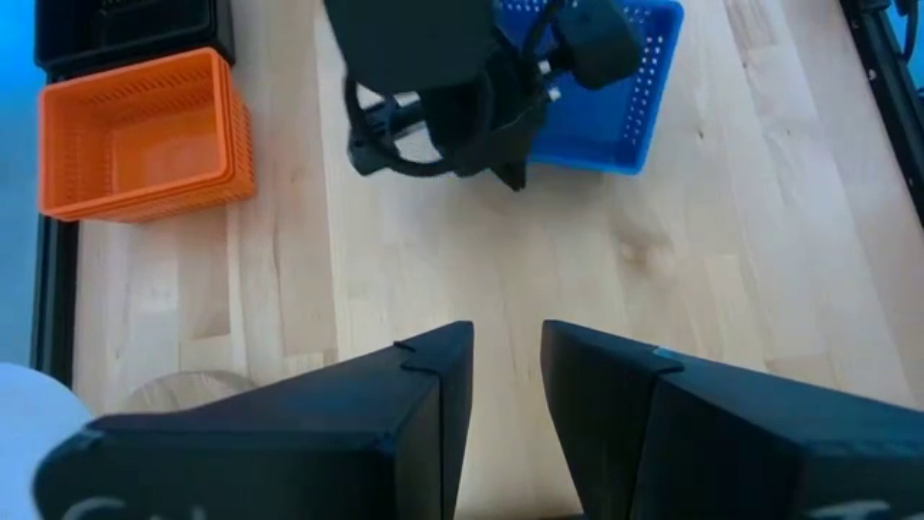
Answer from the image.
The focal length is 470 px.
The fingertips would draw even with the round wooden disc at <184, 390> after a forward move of 0.205 metres.
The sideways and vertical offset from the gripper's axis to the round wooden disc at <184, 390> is 0.228 metres to the left and 0.158 metres down.
